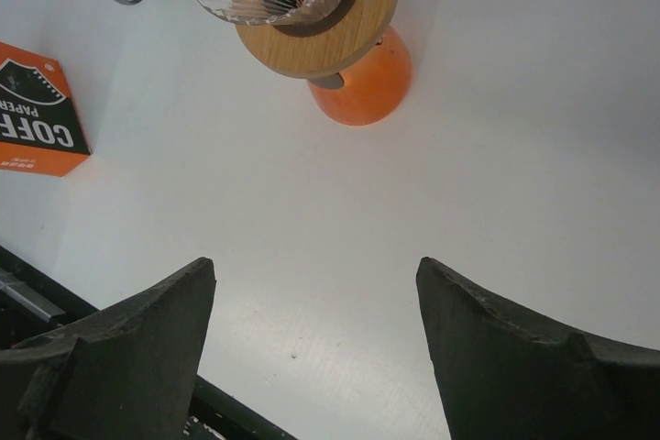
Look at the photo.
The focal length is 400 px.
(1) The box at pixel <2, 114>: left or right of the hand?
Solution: left
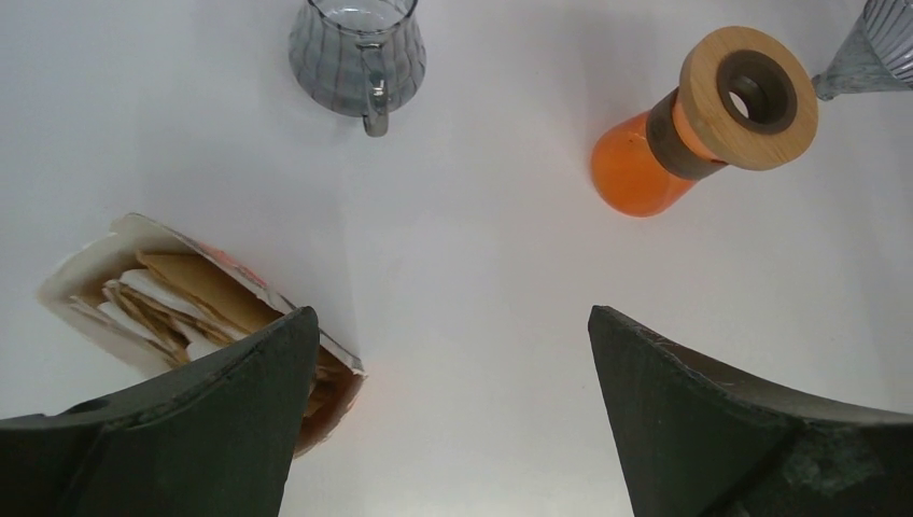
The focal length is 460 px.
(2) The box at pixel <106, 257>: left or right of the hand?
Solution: left
